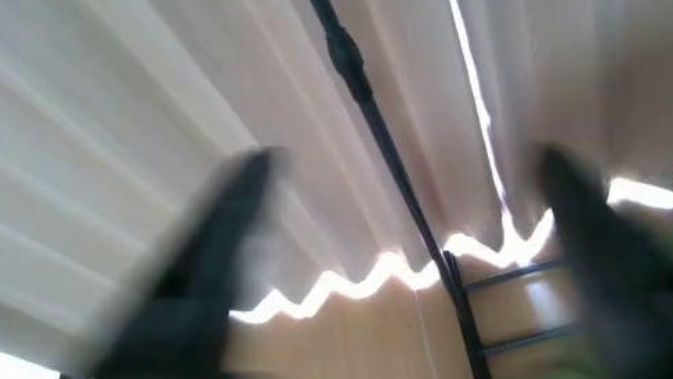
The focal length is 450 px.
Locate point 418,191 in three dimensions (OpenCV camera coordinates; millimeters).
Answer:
(178, 3, 988)

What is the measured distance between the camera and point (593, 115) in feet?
2.77

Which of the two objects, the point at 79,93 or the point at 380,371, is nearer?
the point at 79,93

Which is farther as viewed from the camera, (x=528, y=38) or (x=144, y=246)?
(x=144, y=246)

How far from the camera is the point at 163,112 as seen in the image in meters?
0.78

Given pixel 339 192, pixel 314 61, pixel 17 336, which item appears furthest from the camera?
pixel 17 336

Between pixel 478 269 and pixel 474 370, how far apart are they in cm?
25.3

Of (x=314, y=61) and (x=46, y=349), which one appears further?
(x=46, y=349)

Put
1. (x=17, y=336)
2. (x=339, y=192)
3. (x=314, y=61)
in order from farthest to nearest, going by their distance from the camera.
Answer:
(x=17, y=336), (x=339, y=192), (x=314, y=61)

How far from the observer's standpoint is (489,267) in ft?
3.66

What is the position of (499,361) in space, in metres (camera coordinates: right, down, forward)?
(0.359, 0.380, 0.985)

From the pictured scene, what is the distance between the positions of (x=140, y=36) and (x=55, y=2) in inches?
4.23

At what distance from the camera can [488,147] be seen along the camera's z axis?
855mm

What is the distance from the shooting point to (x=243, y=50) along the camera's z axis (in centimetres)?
69.4

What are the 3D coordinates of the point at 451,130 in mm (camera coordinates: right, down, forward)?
(213, -111, 832)

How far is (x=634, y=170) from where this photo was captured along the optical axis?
38.55 inches

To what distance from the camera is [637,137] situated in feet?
2.95

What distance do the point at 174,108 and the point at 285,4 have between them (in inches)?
11.20

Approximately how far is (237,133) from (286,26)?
210 mm

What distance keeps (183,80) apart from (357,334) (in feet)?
2.50

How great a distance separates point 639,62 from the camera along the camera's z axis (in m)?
0.76

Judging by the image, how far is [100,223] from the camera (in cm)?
95.9

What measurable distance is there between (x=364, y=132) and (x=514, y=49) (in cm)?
28.9
